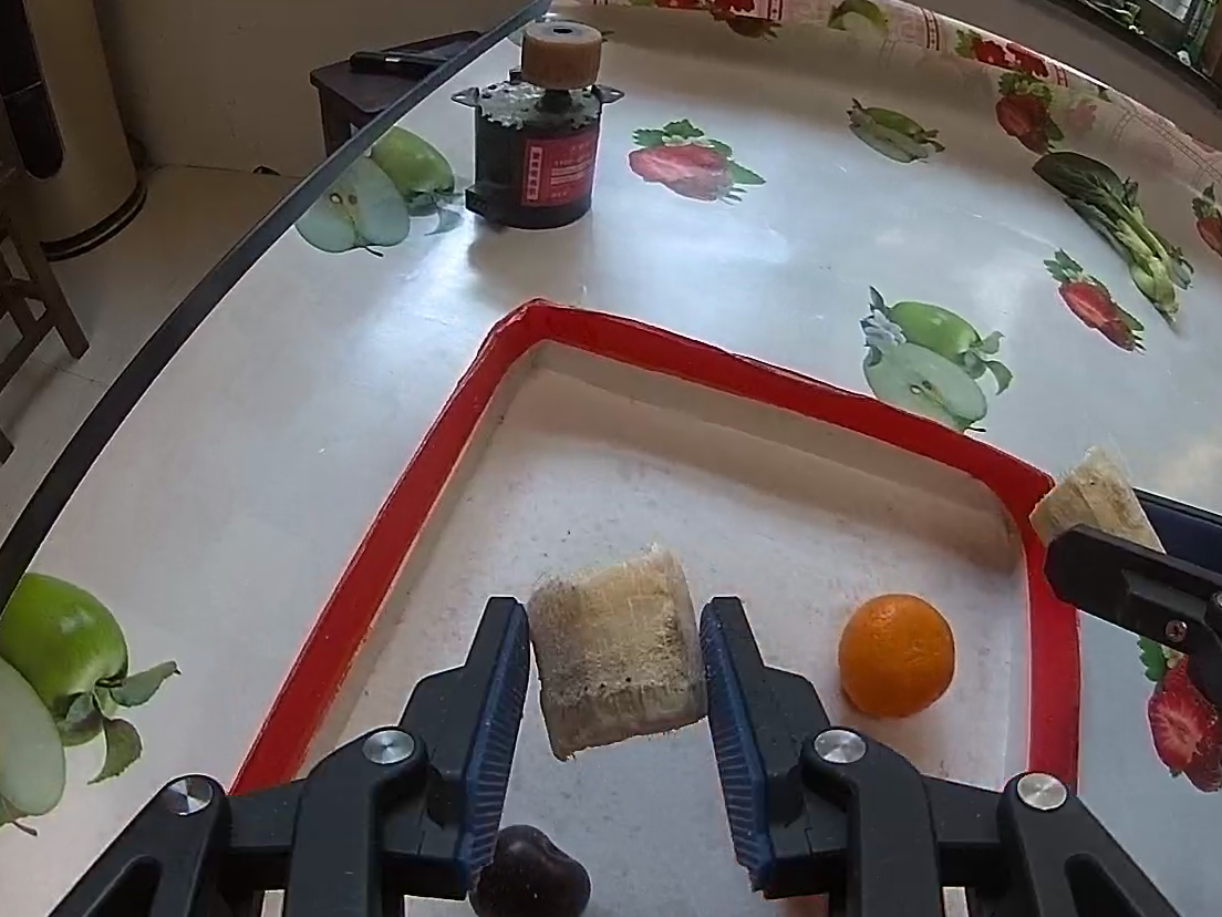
Would the beige chunk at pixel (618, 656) be narrow enough for fingers opened to 0.4in?
[A] No [B] Yes
-> A
To land on the dark plum, should the beige chunk move up or down on screen?
[A] down [B] up
-> A
